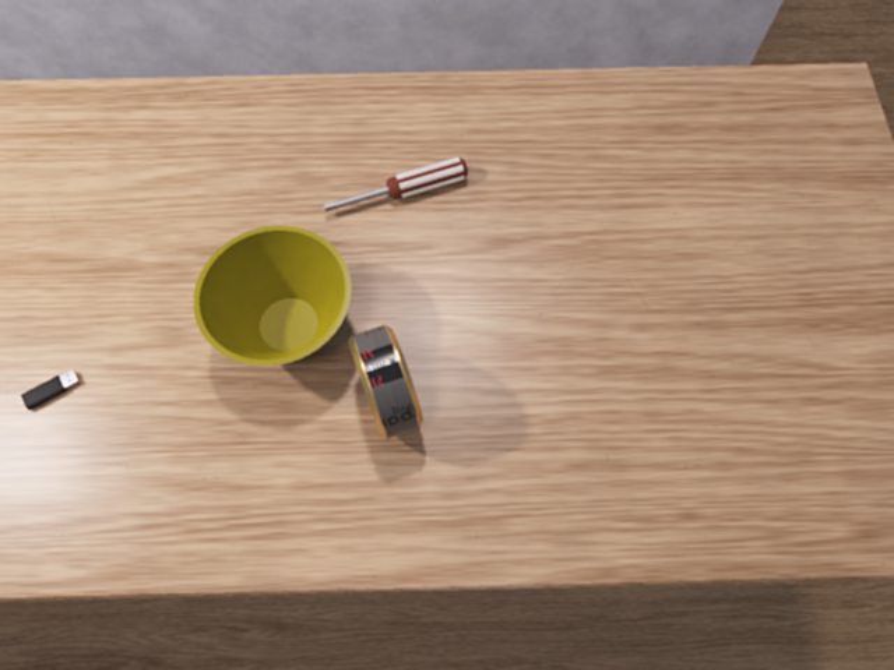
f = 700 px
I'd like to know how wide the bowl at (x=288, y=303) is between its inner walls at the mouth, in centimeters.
around 11cm
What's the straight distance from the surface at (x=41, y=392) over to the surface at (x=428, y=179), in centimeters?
around 38cm
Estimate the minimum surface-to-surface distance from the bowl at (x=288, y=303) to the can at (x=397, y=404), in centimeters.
around 1cm
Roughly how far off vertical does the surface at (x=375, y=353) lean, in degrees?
around 79 deg
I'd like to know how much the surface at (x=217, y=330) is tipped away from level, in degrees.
around 65 deg
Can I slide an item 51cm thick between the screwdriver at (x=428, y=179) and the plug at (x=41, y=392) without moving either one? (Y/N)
N
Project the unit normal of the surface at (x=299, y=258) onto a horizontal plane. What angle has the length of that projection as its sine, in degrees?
around 62 deg
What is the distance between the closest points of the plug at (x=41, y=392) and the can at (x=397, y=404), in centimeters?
around 23cm
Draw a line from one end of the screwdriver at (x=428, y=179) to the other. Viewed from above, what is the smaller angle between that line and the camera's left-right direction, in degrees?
around 20 deg
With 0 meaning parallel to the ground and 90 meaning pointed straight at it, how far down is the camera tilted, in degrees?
around 66 deg
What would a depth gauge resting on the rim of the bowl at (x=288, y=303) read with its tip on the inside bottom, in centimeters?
around 6cm
